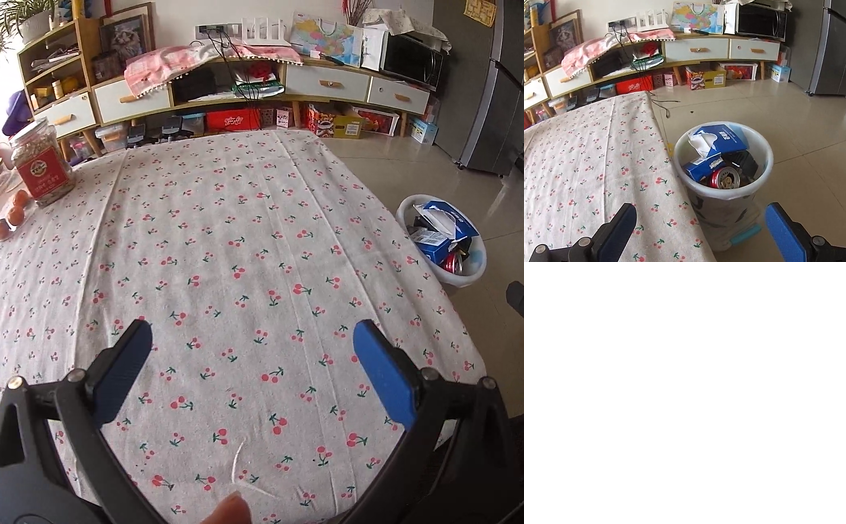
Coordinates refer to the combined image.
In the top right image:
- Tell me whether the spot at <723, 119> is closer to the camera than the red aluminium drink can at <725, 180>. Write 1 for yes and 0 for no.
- 0
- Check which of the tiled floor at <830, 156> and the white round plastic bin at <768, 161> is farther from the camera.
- The tiled floor.
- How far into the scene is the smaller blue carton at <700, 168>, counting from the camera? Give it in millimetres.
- Approx. 277 millimetres.
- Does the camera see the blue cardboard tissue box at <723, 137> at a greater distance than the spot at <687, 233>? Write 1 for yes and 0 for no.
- 1
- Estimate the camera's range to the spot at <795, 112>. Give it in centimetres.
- Approx. 101.2 centimetres.
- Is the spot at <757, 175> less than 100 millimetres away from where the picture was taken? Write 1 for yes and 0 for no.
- 0
